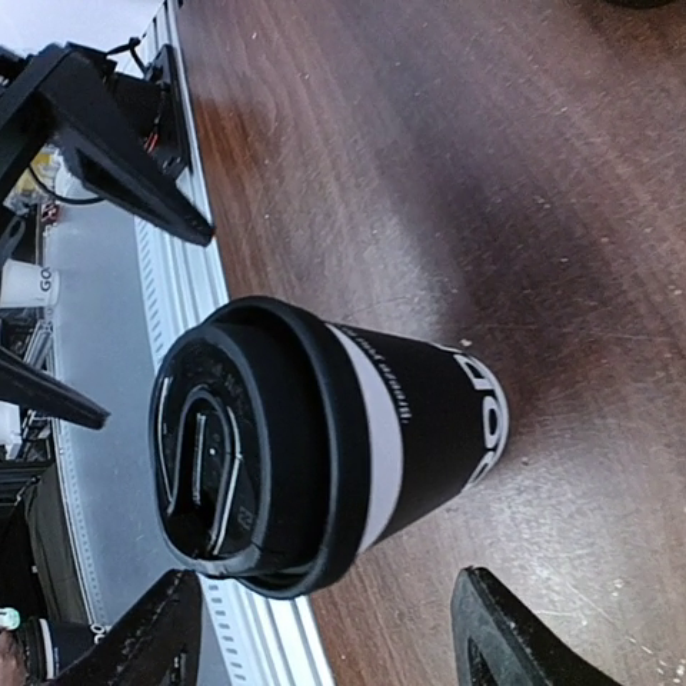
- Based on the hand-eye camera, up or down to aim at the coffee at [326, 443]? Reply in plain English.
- Up, as the camera sees it.
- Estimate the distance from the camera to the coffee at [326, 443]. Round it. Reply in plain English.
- Roughly 11 cm from the viewpoint.
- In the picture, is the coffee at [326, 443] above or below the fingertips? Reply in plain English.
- The coffee at [326, 443] appears above the fingertips in the picture.
